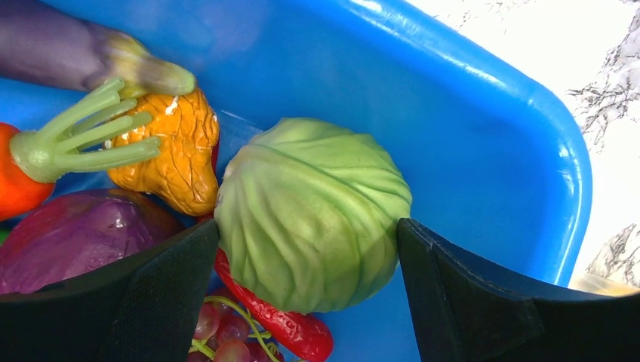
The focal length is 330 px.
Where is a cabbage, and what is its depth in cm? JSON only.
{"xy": [314, 194], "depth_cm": 12.9}
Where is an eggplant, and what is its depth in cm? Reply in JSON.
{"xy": [63, 52], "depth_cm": 14.3}
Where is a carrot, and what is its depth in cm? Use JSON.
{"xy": [41, 154], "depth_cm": 13.7}
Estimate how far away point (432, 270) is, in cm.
10.5
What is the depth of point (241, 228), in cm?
13.6
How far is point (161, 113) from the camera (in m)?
0.165
